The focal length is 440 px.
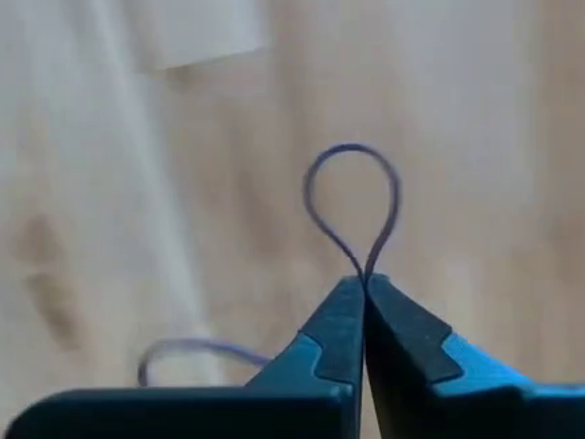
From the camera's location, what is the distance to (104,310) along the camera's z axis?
0.16 metres

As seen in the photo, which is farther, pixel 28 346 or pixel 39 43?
pixel 28 346

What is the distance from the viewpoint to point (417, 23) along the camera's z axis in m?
0.14

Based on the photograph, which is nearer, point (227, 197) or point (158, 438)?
point (158, 438)

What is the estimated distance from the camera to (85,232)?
157 mm

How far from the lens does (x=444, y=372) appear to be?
0.196ft

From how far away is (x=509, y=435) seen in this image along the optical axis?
0.04 m

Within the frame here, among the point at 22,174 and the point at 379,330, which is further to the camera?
the point at 22,174

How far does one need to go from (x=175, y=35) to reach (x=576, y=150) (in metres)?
0.14

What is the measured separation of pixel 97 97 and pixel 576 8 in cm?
16.2

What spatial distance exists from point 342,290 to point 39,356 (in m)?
0.13

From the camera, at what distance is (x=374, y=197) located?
0.15 metres

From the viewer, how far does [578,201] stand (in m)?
0.15

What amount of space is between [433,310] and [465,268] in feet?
0.07

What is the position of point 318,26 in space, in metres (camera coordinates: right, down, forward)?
(0.009, -0.063, 0.142)

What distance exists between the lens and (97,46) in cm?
14.5

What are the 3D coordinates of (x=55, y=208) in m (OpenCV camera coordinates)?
(-0.081, -0.004, 0.156)
